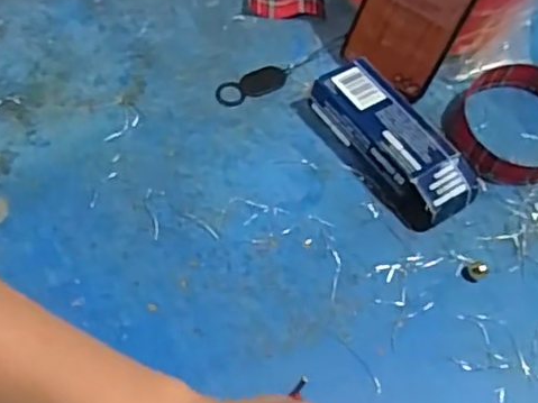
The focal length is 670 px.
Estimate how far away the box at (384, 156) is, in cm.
50.3
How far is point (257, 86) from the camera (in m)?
0.543
